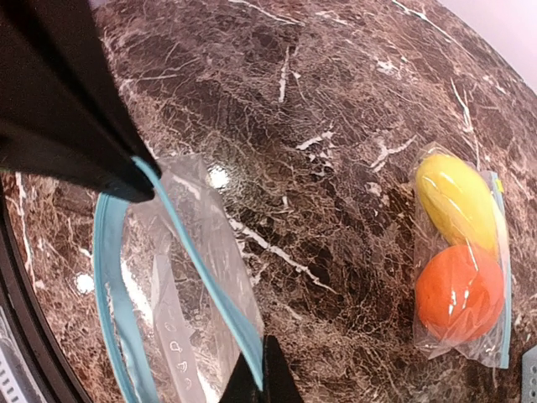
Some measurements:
Input: Do we move right or left to line up with the orange ball near (459, 287)?
[1] right
[2] left
Output: [1]
Input: Robot, how far forward along the approach axis is the orange ball near (459, 287) from your fingertips?
[1] 5.5 cm
[2] 2.5 cm
Output: [1]
